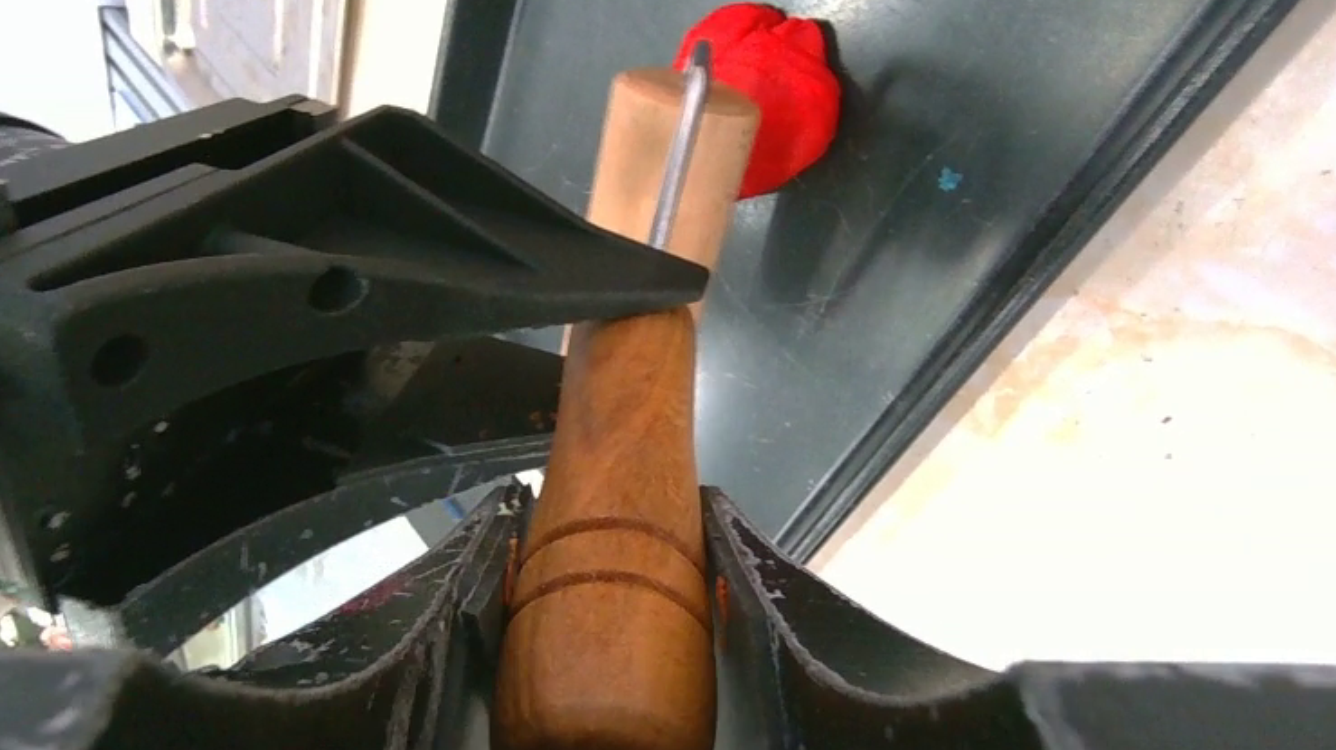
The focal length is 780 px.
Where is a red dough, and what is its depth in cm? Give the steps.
Pixel: (760, 67)
Endpoints: (727, 5), (807, 167)
Size in the image = sqrt((807 - 727)**2 + (167 - 5)**2) = 181 px
Actual size ~ 5.6 cm
Depth = focal length * actual size / size in the image = 780 * 5.6 / 181 = 24.1 cm
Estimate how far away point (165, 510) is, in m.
0.137
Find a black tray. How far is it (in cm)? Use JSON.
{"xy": [948, 192], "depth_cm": 21.6}
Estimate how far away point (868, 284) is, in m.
0.242
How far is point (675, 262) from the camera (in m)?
0.171
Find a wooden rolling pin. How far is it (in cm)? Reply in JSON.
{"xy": [613, 445], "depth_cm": 13.3}
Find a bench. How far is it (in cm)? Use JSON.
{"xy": [1239, 409], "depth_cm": 18.4}
